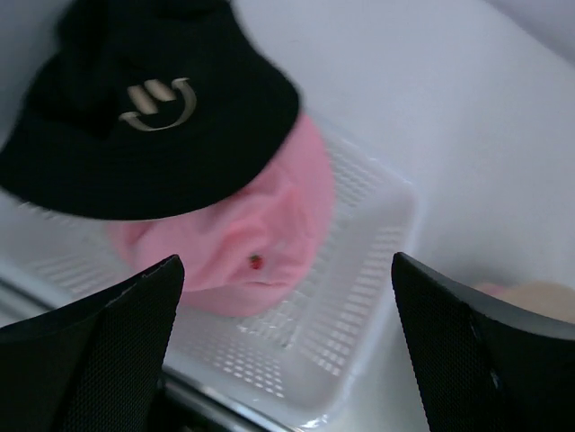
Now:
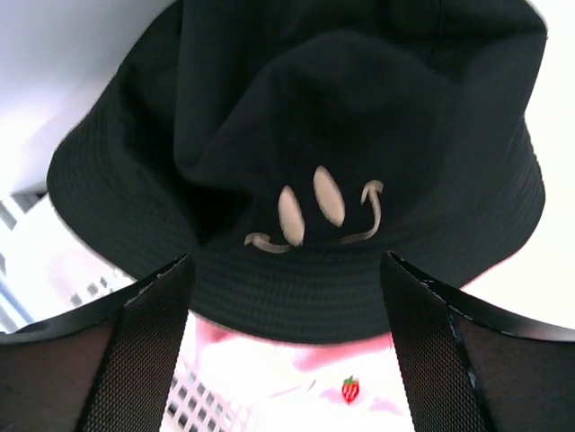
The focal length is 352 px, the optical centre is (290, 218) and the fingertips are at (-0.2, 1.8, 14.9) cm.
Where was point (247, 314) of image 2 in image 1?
[159, 201]
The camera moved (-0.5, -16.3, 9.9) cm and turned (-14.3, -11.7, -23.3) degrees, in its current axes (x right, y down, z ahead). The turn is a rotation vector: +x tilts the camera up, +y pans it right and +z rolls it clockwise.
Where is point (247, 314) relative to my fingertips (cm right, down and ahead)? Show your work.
Same point in image 1: (159, 201)
Lens distortion: small
Without the rotation = (159, 201) rotated by (14.3, 11.7, 23.3) degrees = (264, 78)
Disparity in y = 78 - 314 = -236 px
Pixels from centre = 78 - 218 = -140 px
Depth = (focal length * move down - pixels from centre * move ahead) / disparity = (352 * (-16.3) - (-140) * 9.9) / (-236) = (-5737.6 - (-1386)) / (-236) = -4351.6 / (-236) = 18.4 cm
Right of the camera = (x - centre x) * depth / focal length = (247 - 290) * 18.4 / 352 = -2.2 cm
Down from the camera = (y - centre y) * depth / focal length = (314 - 218) * 18.4 / 352 = 5.0 cm
From the fingertips = (right, down, depth) - fingertips = (-2.2, 5.0, 18.4) - (-0.2, 1.8, 14.9) = (-2.0, 3.2, 3.5) cm
If I closed now, would that point be between the fingertips? no
